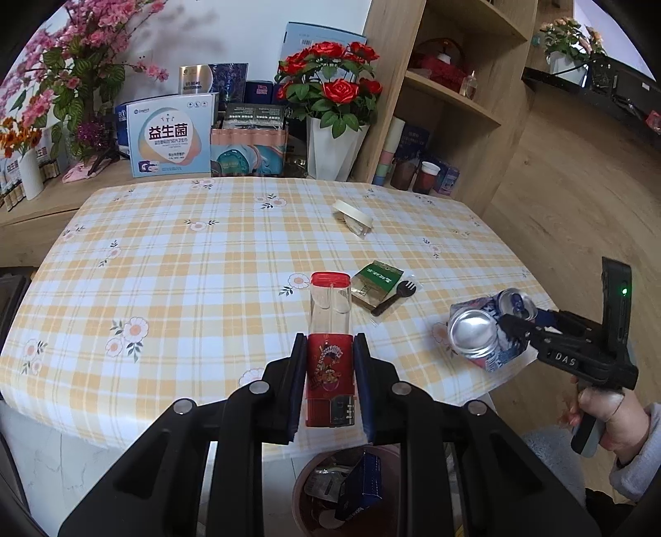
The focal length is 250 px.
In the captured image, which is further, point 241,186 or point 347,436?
point 241,186

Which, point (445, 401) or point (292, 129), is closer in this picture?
point (445, 401)

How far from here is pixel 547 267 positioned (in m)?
0.602

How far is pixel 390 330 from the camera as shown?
0.335 meters

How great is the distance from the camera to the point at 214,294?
1.030ft

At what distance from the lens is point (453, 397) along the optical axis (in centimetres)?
28.2

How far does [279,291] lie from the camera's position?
34.5cm

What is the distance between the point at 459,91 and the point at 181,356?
100.0cm

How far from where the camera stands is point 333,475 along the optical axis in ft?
1.578

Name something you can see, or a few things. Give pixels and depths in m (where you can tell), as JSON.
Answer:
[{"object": "black plastic fork", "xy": [392, 298], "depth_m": 0.379}, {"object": "brown bin", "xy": [347, 493]}, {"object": "can", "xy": [483, 330], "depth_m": 0.209}, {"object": "checked tablecloth", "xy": [186, 268], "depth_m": 0.335}, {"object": "tape roll", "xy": [350, 213], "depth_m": 0.448}]

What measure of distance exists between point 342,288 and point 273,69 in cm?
92.6

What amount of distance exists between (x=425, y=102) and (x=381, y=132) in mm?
485

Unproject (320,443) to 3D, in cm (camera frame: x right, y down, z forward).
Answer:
(-0.9, 17.5, 22.1)

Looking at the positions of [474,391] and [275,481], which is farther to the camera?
[275,481]

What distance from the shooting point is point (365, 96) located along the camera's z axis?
1.770 ft

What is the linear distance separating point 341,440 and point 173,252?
0.358m

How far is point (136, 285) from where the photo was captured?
0.948ft

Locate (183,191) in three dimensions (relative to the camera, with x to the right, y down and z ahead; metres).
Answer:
(-0.331, -0.190, 0.489)
